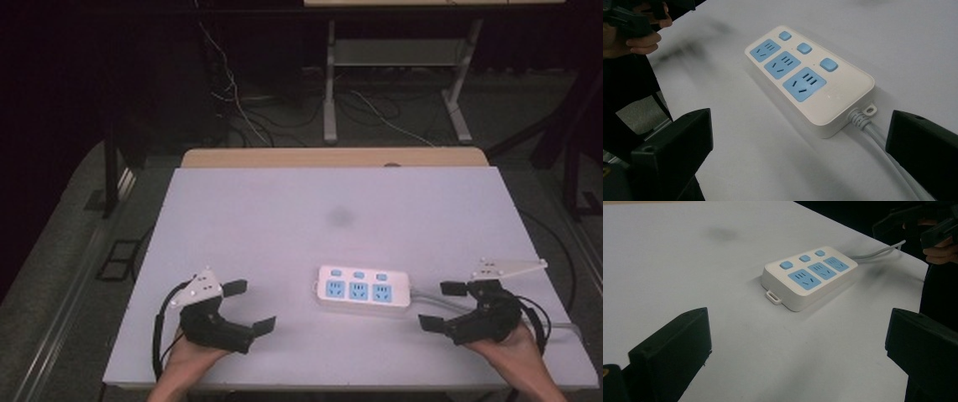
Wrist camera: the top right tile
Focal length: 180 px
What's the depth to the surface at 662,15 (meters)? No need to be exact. Roughly 0.31 m from the viewpoint.
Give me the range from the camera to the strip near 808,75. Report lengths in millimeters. 187 mm.
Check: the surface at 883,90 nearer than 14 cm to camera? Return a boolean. False
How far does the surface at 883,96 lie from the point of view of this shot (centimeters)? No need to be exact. 18 cm.
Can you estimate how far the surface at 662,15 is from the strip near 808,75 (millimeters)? Straight line: 291 mm.
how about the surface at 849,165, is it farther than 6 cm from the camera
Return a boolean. True
